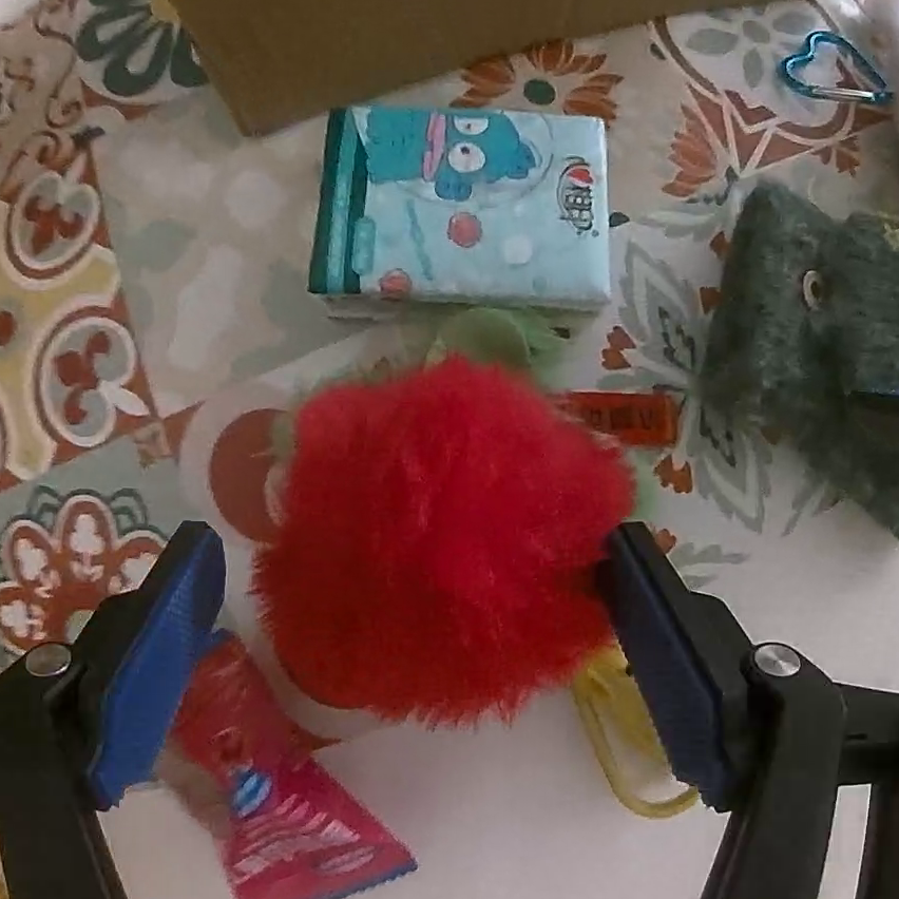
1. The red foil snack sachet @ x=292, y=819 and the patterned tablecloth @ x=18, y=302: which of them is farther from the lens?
patterned tablecloth
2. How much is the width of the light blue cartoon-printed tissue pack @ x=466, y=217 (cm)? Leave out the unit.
6.9
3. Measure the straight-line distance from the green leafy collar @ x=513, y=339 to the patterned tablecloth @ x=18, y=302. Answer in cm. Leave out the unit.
15.3
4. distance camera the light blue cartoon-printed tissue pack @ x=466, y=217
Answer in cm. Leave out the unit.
14.7
